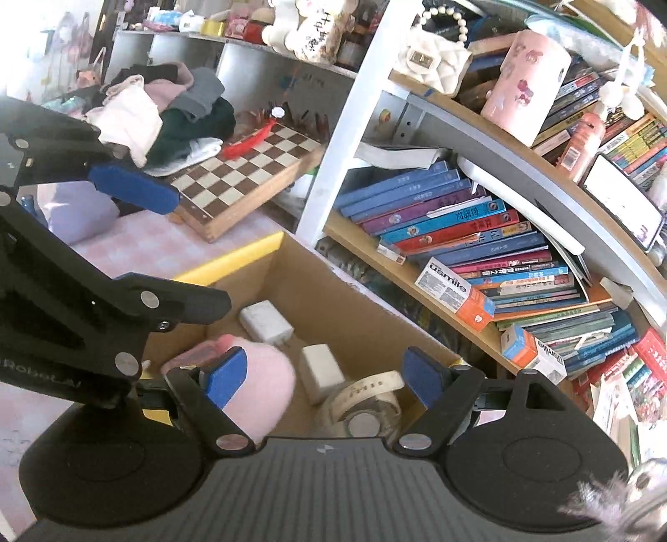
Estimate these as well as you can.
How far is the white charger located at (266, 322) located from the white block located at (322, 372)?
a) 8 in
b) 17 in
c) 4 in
c)
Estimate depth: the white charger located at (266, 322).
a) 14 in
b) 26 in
a)
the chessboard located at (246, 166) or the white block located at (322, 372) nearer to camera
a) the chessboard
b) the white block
b)
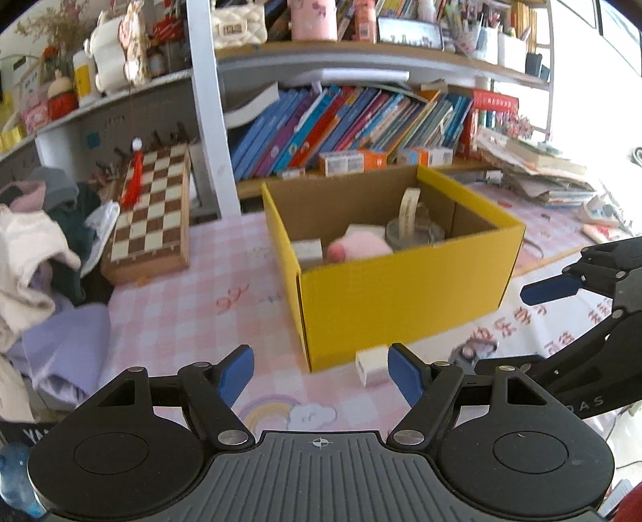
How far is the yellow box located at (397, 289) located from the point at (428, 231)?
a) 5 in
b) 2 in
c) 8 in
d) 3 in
c)
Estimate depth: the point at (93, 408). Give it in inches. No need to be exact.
2 in
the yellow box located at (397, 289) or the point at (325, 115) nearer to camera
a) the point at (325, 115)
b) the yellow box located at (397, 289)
b)
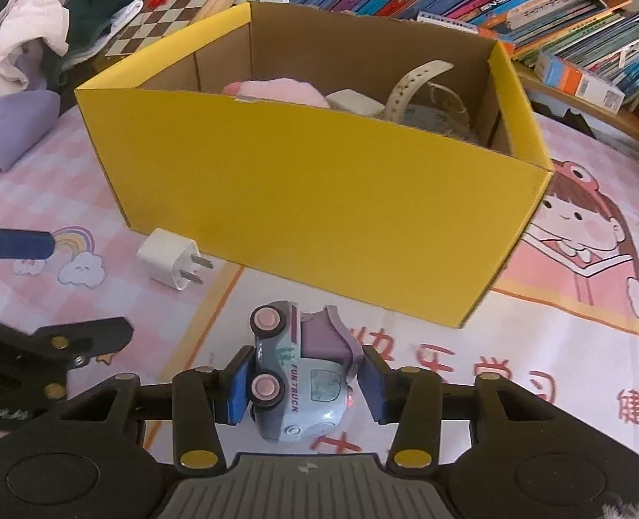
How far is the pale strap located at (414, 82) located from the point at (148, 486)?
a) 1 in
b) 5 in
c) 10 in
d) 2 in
c)
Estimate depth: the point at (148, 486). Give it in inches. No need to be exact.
2 in
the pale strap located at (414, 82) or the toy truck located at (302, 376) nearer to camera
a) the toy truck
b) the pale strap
a)
